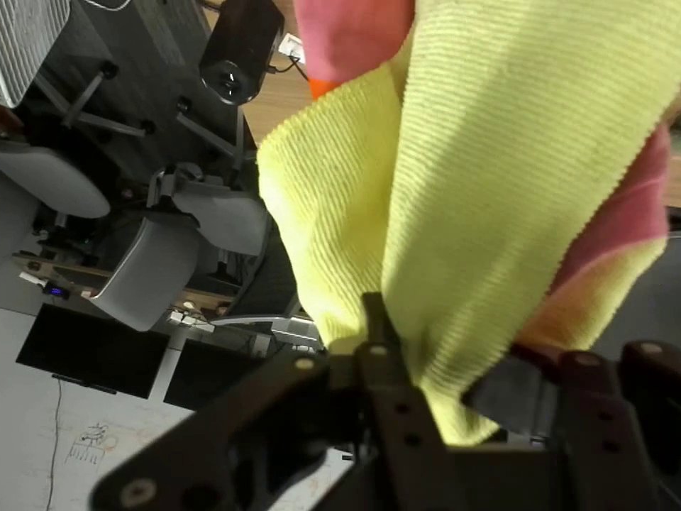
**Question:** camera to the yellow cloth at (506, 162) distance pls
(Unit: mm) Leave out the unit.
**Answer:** 136

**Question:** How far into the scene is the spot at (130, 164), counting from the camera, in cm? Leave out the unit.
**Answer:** 339.8

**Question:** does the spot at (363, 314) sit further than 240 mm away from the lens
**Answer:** nope

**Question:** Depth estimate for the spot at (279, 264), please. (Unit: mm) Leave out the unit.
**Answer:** 2018

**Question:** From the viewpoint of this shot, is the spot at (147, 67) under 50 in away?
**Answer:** nope

